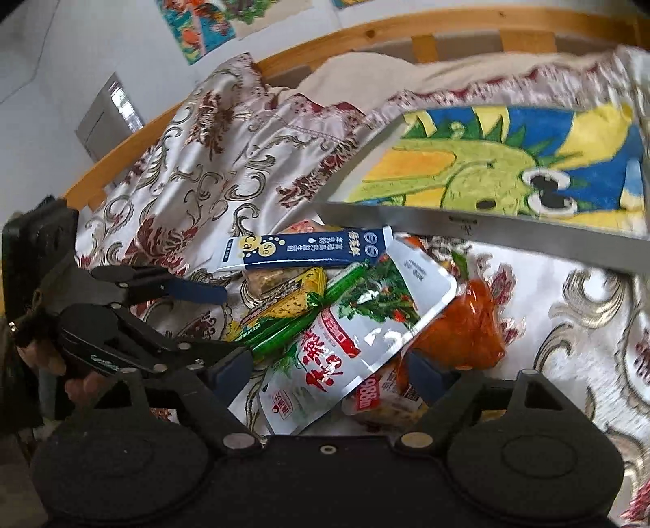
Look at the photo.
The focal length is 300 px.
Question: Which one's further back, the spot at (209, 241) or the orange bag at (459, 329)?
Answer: The spot at (209, 241).

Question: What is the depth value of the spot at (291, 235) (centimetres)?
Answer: 28.8 cm.

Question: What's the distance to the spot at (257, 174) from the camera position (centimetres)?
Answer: 44.4 cm.

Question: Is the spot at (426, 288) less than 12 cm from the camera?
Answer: No.

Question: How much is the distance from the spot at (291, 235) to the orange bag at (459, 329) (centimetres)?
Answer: 18.4 cm.

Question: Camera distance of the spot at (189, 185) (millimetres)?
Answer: 443 mm.

